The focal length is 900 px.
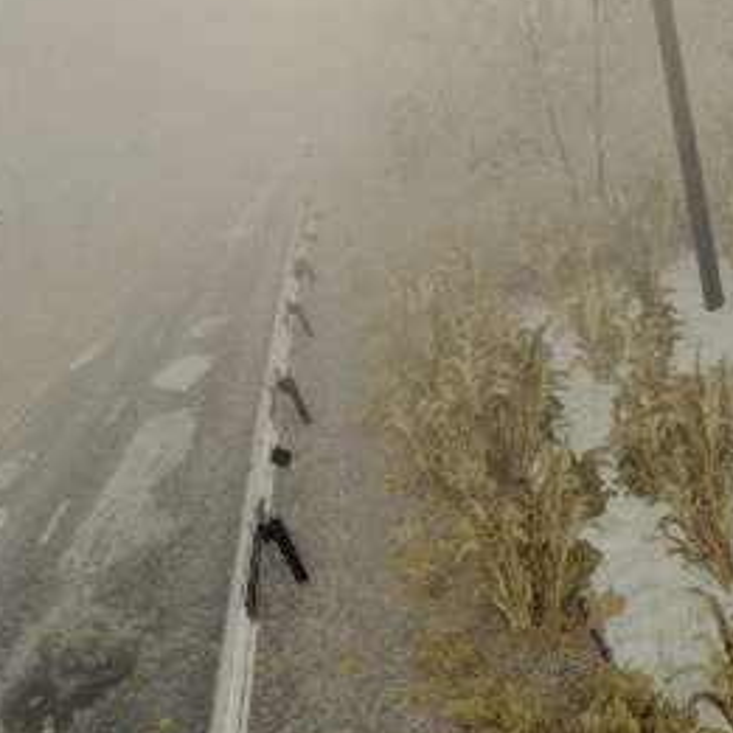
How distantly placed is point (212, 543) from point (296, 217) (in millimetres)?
24696

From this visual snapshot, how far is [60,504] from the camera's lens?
1578 centimetres

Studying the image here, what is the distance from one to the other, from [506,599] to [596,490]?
2.25 metres

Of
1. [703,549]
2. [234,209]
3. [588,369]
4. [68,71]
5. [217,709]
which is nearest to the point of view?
[703,549]

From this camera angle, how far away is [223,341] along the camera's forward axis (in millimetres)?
22079

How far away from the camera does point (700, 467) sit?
380 inches

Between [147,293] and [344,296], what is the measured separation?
12164mm

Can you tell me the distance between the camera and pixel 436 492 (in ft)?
38.5

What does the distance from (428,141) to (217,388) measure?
17841 mm

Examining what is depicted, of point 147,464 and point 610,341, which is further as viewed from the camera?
point 147,464

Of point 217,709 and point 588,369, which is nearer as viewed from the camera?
point 217,709

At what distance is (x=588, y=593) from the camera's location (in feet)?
30.1

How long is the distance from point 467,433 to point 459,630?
301 centimetres

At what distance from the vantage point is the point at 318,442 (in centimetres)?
1475

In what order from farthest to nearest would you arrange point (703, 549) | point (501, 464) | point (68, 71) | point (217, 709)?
point (68, 71) > point (501, 464) > point (217, 709) > point (703, 549)

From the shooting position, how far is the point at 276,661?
31.5ft

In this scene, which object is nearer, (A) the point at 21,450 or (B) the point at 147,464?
(B) the point at 147,464

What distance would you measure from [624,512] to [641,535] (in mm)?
533

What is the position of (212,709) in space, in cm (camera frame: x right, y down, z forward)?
(-156, 350, 903)
